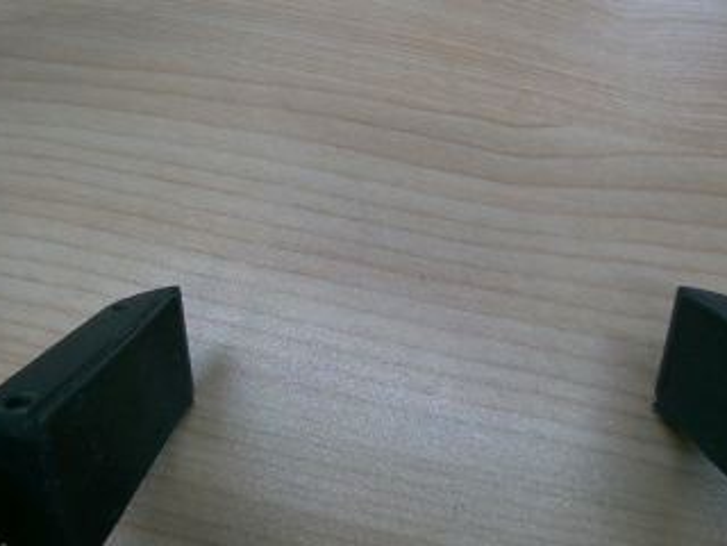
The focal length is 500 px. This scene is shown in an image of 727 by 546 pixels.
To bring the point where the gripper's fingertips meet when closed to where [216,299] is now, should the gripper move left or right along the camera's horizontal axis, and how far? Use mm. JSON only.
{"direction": "left", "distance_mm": 44}

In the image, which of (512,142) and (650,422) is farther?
(512,142)

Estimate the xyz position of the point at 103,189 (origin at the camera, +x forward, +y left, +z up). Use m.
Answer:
(0.119, 0.061, 0.020)

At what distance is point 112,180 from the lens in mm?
120

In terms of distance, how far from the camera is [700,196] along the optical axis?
0.11m

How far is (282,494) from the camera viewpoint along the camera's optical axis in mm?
88

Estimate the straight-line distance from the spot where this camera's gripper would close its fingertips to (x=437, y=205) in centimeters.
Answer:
2.2

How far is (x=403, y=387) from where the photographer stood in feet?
0.31

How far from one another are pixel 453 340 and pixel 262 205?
0.05m

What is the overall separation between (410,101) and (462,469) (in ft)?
0.29

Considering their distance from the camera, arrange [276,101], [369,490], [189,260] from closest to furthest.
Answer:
[369,490]
[189,260]
[276,101]

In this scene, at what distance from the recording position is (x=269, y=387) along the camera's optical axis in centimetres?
9.6

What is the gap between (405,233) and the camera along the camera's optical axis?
110 millimetres

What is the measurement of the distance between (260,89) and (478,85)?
5.8 cm

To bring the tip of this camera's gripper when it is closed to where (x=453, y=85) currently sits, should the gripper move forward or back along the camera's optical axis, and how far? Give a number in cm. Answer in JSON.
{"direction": "forward", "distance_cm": 1.8}

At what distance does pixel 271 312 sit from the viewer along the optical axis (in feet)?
0.34

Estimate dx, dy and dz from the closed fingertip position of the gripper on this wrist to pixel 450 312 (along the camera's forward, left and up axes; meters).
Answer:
(-0.010, -0.005, -0.002)

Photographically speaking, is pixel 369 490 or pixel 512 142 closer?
pixel 369 490

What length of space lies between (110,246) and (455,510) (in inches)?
3.56

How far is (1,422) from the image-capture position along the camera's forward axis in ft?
0.17

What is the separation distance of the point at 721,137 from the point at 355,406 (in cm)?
11.2

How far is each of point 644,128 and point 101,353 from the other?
12.8 cm

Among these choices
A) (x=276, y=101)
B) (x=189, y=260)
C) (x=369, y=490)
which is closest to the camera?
(x=369, y=490)

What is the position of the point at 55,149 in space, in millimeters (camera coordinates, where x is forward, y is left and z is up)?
(125, 76, 31)

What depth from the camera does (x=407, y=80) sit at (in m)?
0.13

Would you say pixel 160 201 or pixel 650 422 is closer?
pixel 650 422

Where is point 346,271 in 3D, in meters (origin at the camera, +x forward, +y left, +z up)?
(0.107, 0.004, 0.000)
